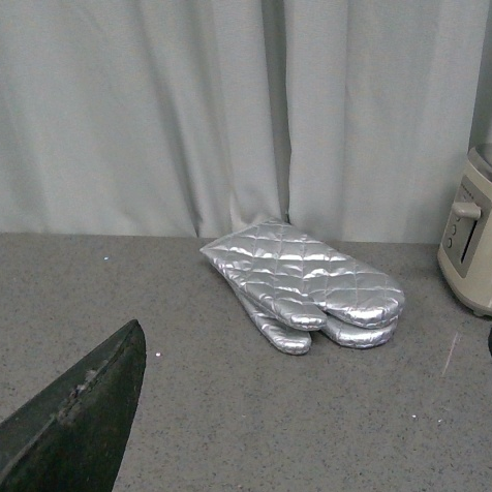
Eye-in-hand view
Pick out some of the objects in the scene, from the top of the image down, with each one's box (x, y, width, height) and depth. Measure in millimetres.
1. silver oven mitt: [201, 219, 203, 112], 554 mm
2. silver oven mitt: [230, 286, 81, 69], 471 mm
3. silver oven mitt: [321, 316, 77, 33], 482 mm

